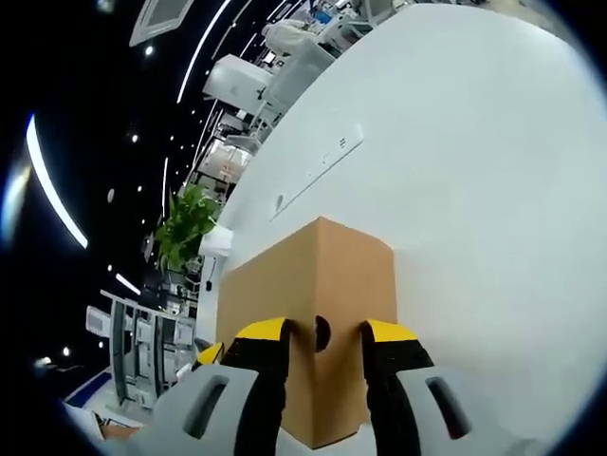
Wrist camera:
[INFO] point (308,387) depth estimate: 3.3 inches.
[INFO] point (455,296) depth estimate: 4.9 inches.
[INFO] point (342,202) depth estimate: 10.9 inches.
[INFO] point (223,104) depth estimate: 172.7 inches.
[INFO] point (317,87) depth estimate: 23.3 inches.
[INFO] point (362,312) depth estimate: 4.8 inches.
